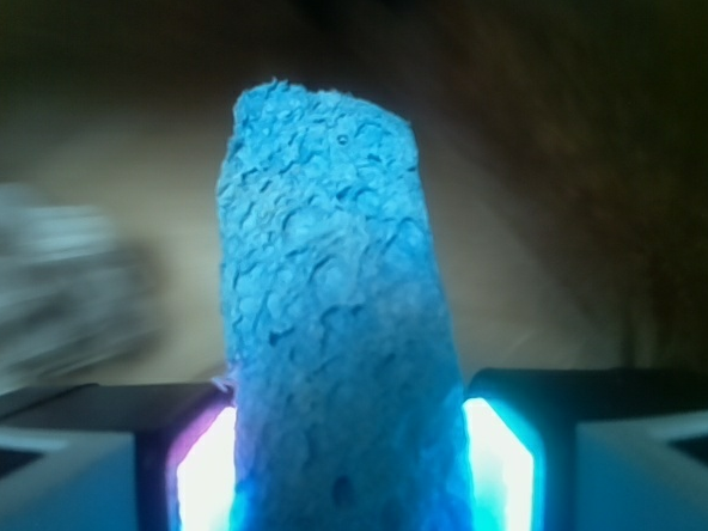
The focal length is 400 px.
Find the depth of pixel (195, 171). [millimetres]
111 mm.
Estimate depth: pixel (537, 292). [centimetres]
11.1 cm.
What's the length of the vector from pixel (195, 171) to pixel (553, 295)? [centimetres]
10.7 cm.
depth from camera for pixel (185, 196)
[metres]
0.111 m.
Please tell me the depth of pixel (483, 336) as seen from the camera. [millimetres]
108 mm.
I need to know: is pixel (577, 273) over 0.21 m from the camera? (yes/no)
No.
